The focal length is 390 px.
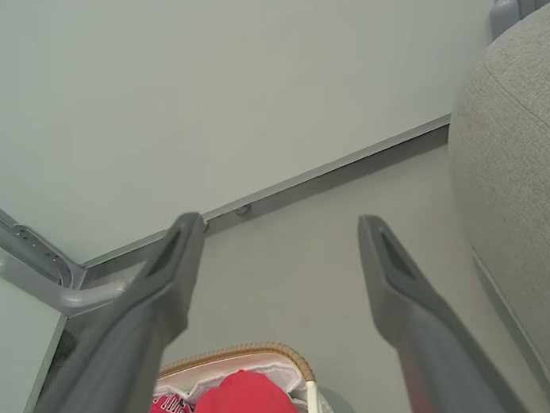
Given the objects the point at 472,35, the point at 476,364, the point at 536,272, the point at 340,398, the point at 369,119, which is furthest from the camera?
the point at 369,119

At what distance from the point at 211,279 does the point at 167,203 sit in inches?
6.98

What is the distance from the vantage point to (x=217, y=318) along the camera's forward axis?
0.716 meters

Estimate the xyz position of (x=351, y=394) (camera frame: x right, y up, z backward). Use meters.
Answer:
(0.102, -0.248, -0.523)

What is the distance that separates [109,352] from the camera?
0.068 meters

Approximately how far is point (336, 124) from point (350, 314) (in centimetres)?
31.8

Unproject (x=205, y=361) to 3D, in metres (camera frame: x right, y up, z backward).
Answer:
(-0.084, -0.188, -0.476)

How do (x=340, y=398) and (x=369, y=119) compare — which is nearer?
(x=340, y=398)

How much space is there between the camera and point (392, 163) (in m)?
0.776

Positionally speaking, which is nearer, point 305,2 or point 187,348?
point 305,2

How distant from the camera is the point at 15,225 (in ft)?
2.599

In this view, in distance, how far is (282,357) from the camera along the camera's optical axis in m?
0.441

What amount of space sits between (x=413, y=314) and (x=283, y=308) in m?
0.604

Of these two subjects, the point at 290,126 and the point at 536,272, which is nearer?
the point at 536,272

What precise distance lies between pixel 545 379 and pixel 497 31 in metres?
0.477

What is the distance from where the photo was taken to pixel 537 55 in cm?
28.9

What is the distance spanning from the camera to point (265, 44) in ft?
1.901

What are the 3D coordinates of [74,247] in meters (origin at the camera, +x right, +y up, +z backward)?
(-0.445, -0.091, -0.854)

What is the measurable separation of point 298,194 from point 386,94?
0.944 ft

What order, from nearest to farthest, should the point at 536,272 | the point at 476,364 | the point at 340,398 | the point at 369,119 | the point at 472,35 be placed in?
the point at 476,364 < the point at 536,272 < the point at 340,398 < the point at 472,35 < the point at 369,119

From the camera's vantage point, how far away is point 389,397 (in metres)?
0.501

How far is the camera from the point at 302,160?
0.730m

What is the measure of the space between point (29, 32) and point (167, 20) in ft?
0.661
